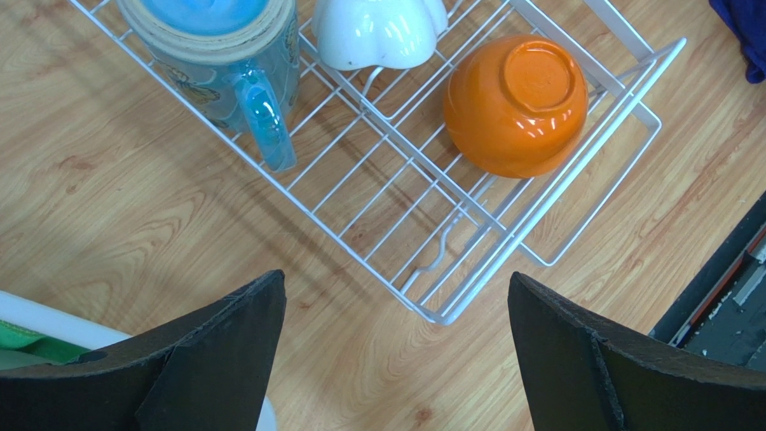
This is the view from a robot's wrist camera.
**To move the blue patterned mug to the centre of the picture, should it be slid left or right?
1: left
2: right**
2: right

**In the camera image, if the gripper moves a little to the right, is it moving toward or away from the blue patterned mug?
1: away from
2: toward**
1: away from

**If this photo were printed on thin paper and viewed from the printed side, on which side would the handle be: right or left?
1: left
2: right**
1: left

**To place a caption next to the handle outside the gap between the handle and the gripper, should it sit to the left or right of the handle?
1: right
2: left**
2: left

